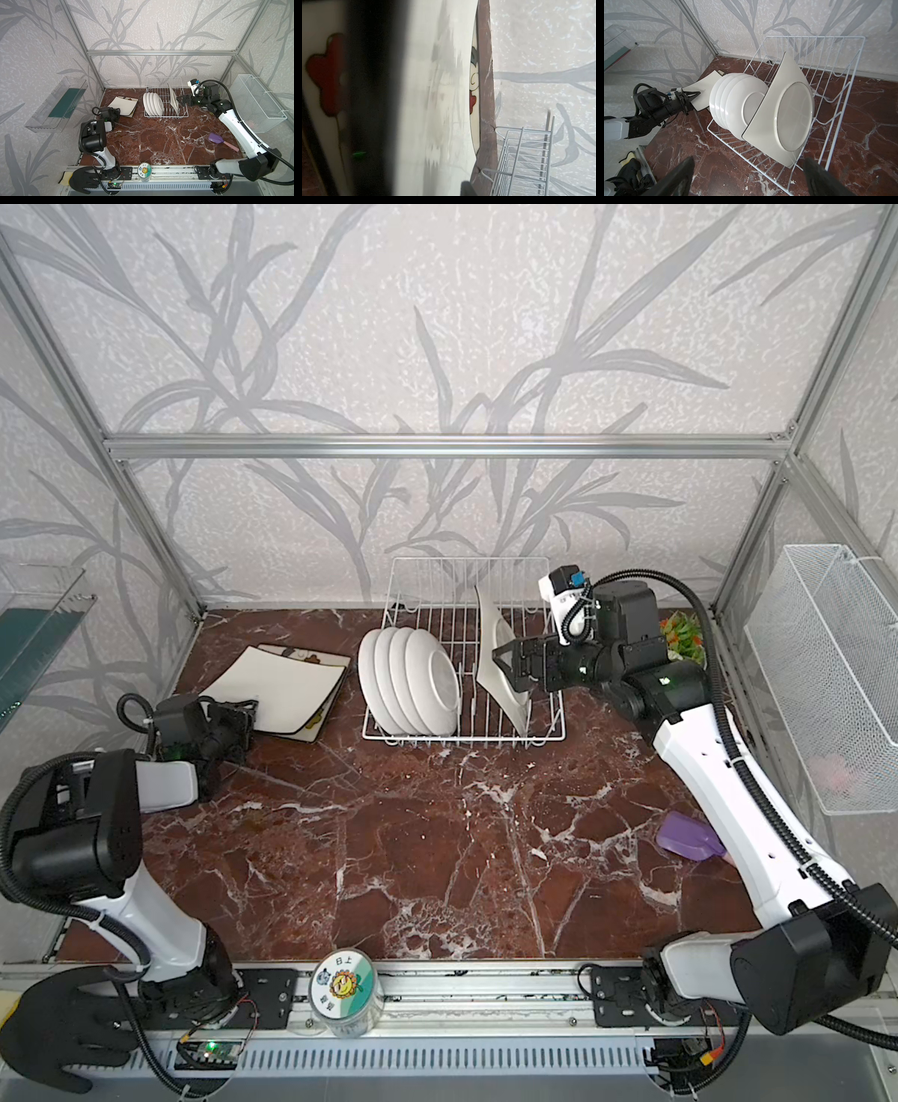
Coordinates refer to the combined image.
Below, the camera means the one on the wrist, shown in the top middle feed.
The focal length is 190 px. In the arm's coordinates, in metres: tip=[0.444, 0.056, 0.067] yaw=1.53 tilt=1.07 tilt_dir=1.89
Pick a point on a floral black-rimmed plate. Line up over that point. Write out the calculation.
Floral black-rimmed plate: at (309, 55)
Where the gripper would land: (356, 162)
Offset right in the picture ≈ -0.027 m
Offset up in the picture ≈ 0.063 m
Picture right, in the arm's axes = (cos(yaw), sin(yaw)) = (cos(1.53), sin(1.53)) = (0.041, 0.999)
Picture up, in the arm's axes = (-sin(yaw), cos(yaw)) = (-0.999, 0.041)
Move = offset right × picture right + offset up × picture up = -0.027 × (0.041, 0.999) + 0.063 × (-0.999, 0.041) = (-0.064, -0.024) m
Goal = tip + move = (0.444, 0.056) + (-0.064, -0.024) = (0.380, 0.032) m
Distance to move = √((-0.064)² + (-0.024)²) = 0.068 m
Already lined up (within 0.02 m)? 0.068 ≥ 0.02, so no
